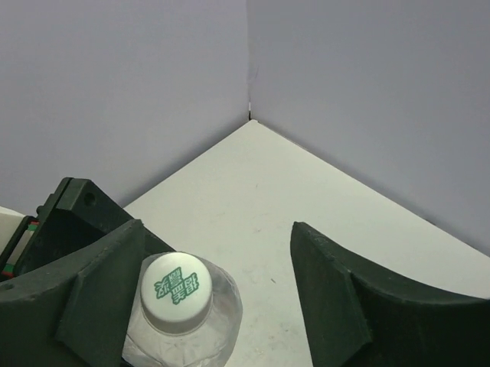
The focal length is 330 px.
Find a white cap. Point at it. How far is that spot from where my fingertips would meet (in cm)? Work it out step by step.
Where the fingertips would meet: at (215, 223), depth ≈ 14.9 cm
White cap: at (176, 279), depth ≈ 13.6 cm
Ahead = object depth - fingertip depth = 13.6 - 14.9 = -1.3 cm
Right of the fingertips ≈ -1.6 cm
Down from the fingertips ≈ 2.1 cm
Straight-line distance = √(ahead² + right² + down²) = √((-1.3)² + (-1.6)² + 2.1²) = 2.9 cm
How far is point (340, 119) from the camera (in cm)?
78.4
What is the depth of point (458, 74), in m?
0.54
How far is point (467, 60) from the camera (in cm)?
52.3
